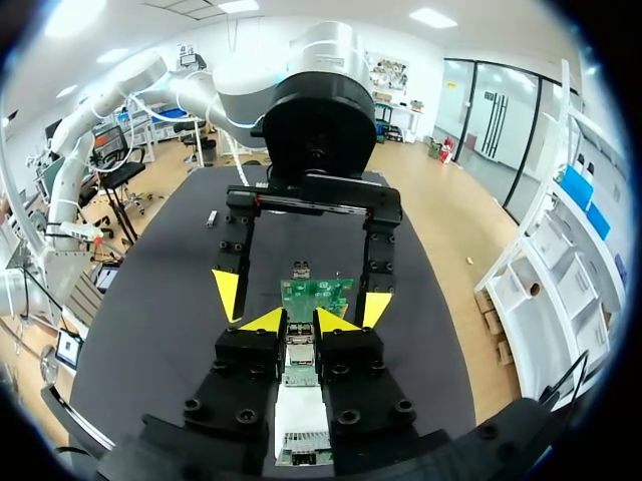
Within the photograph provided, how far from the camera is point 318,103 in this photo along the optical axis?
3.61 inches

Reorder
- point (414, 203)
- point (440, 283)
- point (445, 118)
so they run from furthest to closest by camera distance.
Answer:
point (445, 118)
point (414, 203)
point (440, 283)

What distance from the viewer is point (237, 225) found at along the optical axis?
0.154 meters

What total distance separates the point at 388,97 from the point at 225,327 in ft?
14.557

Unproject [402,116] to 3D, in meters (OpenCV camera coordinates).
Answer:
(1.959, -2.418, 3.584)

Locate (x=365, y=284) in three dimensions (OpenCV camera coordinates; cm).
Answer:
(3.9, 3.5, 13.8)

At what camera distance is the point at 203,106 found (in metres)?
0.311

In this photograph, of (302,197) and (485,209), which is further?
(485,209)

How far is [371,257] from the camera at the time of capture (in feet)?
0.465

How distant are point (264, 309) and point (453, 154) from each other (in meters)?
4.617

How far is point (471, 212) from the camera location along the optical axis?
6.496 ft

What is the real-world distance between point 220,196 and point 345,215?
1.107 ft

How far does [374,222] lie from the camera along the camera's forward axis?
0.148m

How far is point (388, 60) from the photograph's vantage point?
2.818 m

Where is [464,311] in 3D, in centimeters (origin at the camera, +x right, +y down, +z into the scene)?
(105.9, 52.5, 106.8)

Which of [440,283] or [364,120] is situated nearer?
[364,120]

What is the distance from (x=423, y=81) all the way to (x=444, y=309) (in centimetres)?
474.6

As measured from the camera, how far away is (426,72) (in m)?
2.868

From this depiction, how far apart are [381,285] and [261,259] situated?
291mm

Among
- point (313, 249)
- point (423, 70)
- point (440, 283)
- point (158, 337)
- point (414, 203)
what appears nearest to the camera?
point (158, 337)

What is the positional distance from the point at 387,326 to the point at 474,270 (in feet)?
5.412

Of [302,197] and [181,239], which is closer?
[302,197]

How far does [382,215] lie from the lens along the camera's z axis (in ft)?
0.474
